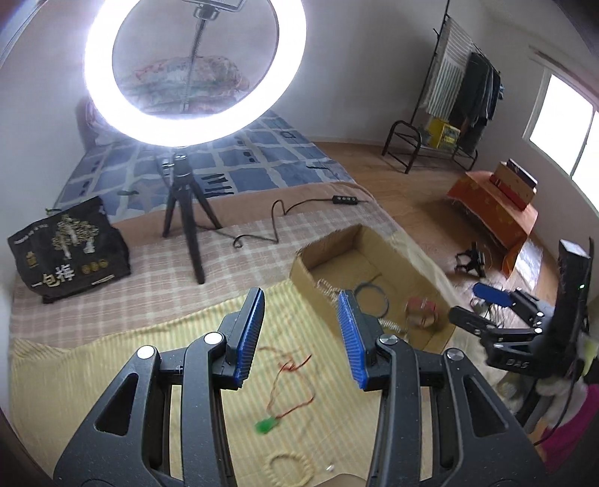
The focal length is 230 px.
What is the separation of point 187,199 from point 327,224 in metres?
0.302

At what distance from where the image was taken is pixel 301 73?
130.9 cm

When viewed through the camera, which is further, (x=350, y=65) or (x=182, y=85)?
(x=350, y=65)

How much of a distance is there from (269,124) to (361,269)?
0.894 m

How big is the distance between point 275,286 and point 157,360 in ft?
1.012

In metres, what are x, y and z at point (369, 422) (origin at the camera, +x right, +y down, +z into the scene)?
(0.094, 0.254, 0.227)

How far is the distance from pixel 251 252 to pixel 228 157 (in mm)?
433

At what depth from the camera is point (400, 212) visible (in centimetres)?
125.0

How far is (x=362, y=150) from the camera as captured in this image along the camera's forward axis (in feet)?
6.161

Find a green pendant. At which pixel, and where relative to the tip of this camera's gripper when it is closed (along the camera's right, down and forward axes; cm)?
[265, 427], offset (-4.3, 20.1, 7.8)

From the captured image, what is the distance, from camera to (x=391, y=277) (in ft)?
1.334

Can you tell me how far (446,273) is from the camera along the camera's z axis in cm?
95.4

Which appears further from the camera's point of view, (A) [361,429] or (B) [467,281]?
(B) [467,281]

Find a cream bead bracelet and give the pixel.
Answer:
(288, 468)

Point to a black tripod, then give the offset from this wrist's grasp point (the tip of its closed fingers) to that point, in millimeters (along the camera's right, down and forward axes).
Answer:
(187, 210), offset (-166, -73, 180)

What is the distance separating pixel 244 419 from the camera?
0.212m

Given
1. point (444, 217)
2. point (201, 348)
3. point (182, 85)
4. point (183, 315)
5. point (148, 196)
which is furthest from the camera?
point (444, 217)

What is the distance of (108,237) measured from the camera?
265 mm

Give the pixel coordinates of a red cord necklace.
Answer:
(296, 378)

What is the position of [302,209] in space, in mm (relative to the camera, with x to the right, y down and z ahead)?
(5, -63, 533)

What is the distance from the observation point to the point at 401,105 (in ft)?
5.955

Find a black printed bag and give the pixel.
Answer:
(67, 247)
